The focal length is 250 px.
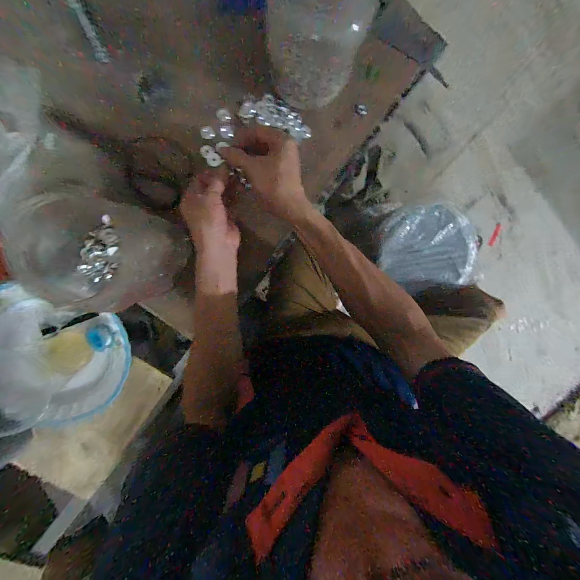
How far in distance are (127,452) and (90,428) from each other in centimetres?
8.2

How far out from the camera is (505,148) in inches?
40.78

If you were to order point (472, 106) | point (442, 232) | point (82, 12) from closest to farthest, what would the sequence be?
1. point (82, 12)
2. point (442, 232)
3. point (472, 106)

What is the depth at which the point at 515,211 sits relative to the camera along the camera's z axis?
1.059 metres

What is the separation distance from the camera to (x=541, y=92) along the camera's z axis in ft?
3.021

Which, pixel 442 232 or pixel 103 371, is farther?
pixel 442 232

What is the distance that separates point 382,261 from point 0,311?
82.8 cm

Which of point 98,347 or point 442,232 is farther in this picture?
point 442,232

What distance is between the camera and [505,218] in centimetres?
110.7

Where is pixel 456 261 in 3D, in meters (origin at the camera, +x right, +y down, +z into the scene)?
(0.486, -0.082, 0.717)

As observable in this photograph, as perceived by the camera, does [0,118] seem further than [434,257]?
No

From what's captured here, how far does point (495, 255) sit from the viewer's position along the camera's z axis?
1.125 metres

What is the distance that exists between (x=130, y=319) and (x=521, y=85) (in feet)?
5.357

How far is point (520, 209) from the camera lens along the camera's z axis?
1043 mm

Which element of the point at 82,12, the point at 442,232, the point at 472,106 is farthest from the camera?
the point at 472,106

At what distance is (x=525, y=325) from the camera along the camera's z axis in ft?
4.143

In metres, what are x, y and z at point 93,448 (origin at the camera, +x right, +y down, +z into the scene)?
(-0.387, 0.313, 0.485)

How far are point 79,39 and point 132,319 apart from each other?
425 mm

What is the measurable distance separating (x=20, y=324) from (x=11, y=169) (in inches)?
10.14

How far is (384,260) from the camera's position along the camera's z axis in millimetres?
718

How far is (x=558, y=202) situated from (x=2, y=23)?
1.504 metres

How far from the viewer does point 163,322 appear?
0.441 m

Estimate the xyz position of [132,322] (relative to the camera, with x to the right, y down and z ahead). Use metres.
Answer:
(-0.273, 0.055, 0.425)
